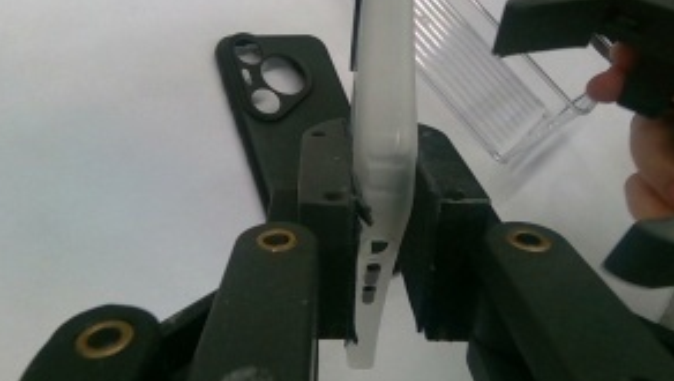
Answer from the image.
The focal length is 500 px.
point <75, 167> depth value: 0.24 metres.
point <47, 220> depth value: 0.22 metres.
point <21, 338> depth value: 0.20 metres.
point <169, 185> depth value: 0.26 metres.
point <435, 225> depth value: 0.08 metres.
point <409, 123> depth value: 0.09 metres.
